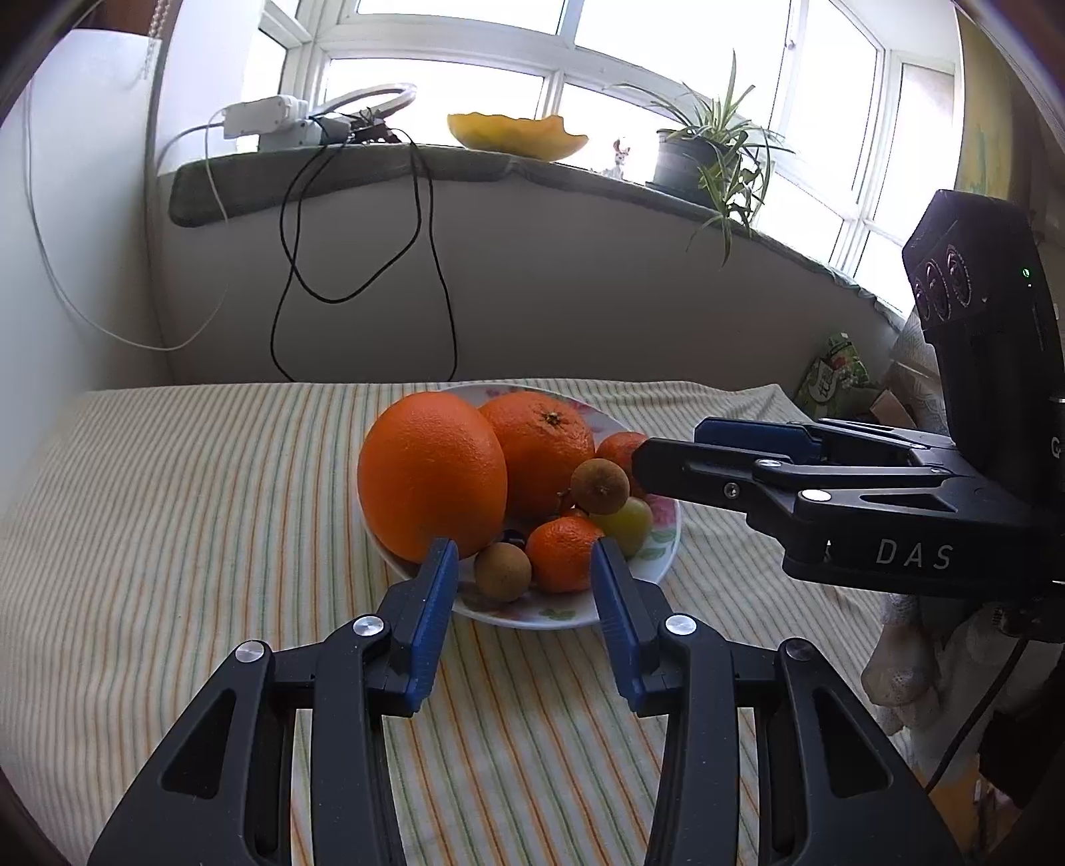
If the yellow-green fruit seen at (630, 524) were put where the potted plant is and the potted plant where the yellow-green fruit seen at (630, 524) is, would the potted plant be moving toward the camera? Answer: Yes.
What sign is the potted plant's horizontal offset from centre if rightward counts as positive, negative or positive? Answer: Positive.
If you covered the right half of this photo with your hand, would most of the potted plant still be visible? Answer: No.
To make the potted plant as far from the camera as the small round brown fruit seen at (597, 485), which way would the potted plant need to move, toward the camera or away from the camera? Answer: Toward the camera.
